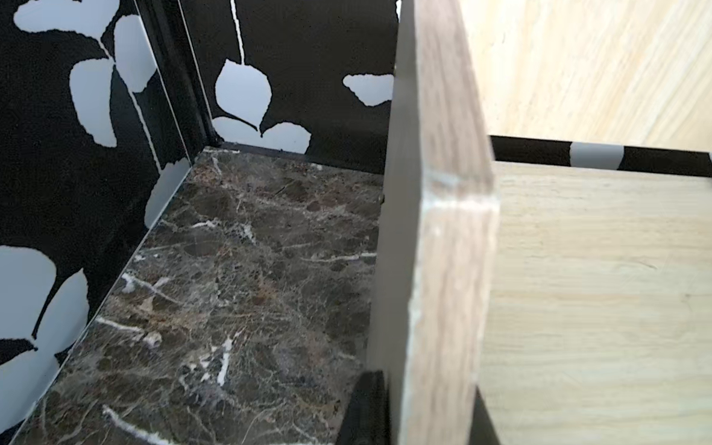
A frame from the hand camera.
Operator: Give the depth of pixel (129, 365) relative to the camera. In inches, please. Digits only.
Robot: 16.5
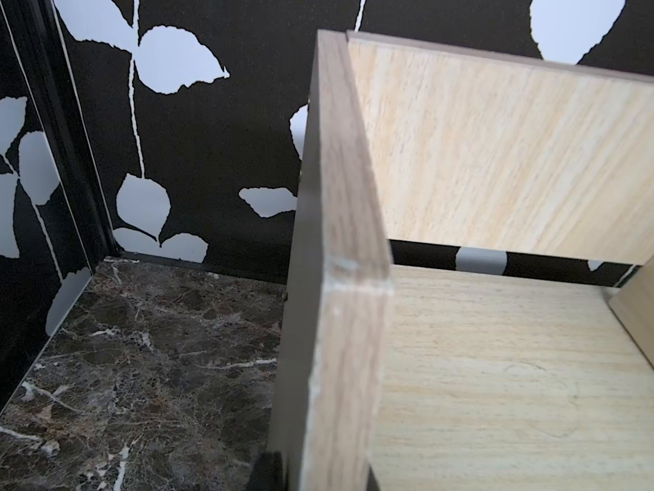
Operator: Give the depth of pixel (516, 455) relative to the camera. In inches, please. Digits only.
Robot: 6.2
